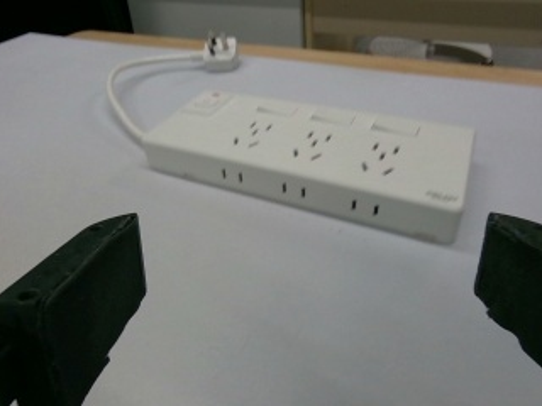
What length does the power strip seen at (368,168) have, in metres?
About 0.208 meters
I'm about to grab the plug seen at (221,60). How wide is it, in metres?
About 0.036 meters
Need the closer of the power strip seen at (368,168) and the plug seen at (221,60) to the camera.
The power strip
